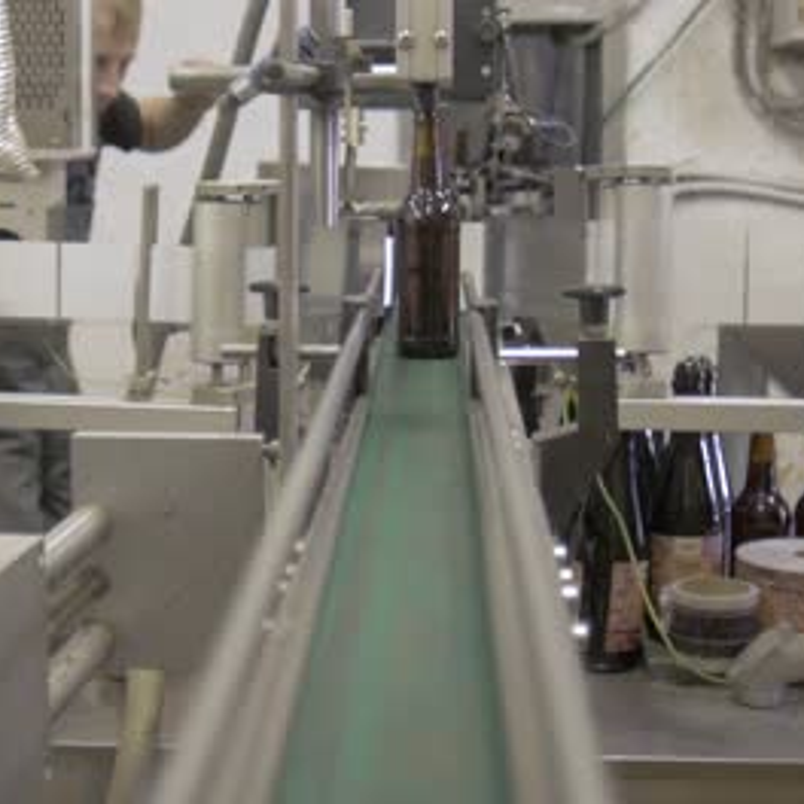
the bottle neck at 427,141 distance from viewpoint: 220 centimetres
3D dist the bottle neck at 427,141 to the brown glass bottle at 427,248: 12 centimetres
more remote of the point at 430,628 and the yellow cable at 650,598: the yellow cable at 650,598
the brown glass bottle at 427,248 range from camera: 228 centimetres
